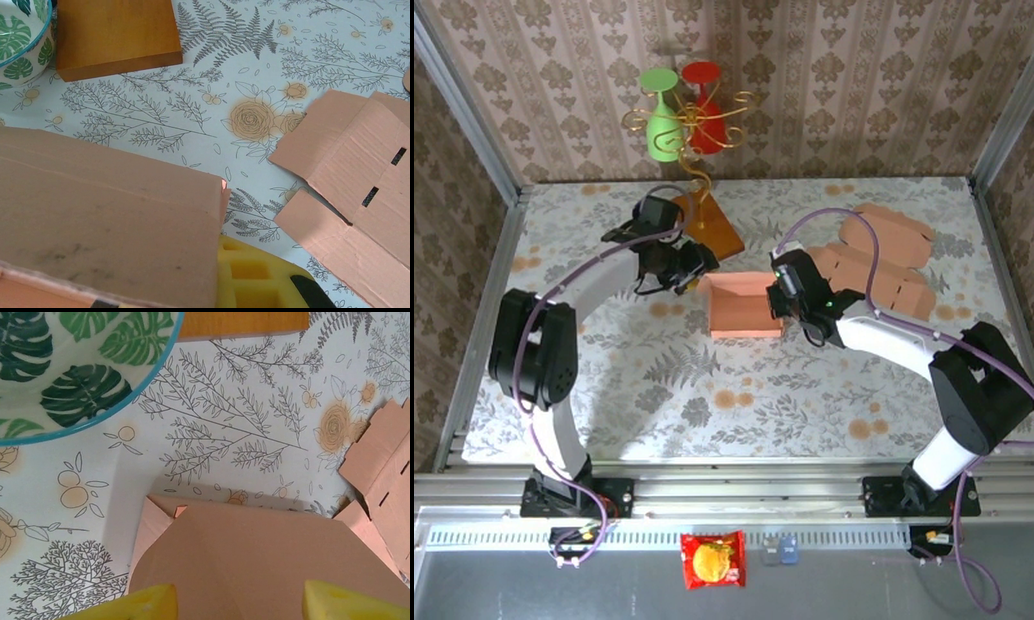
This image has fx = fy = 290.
**Question:** Tell me whether the bowl at (69, 380) sits left of the fingers. Reply YES or NO.
**Answer:** YES.

**Question:** tcp to the bowl at (69, 380) along the approach axis, how far
[m] Roughly is fine.
**Answer:** About 0.05 metres.

**Question:** Tell me whether the hand should shift up or down, as the wrist camera sees it, to point at the bowl at (69, 380).
**Answer:** Up.

